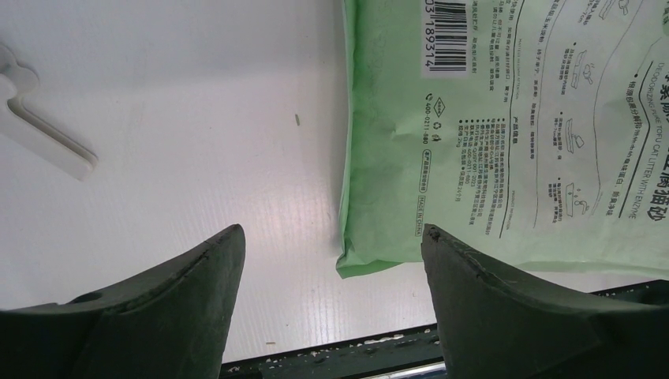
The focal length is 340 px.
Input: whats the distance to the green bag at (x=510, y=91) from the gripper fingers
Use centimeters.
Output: ~15.6 cm
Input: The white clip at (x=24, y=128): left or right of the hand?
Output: Left
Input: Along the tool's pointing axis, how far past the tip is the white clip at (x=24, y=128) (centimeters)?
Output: ~8.6 cm
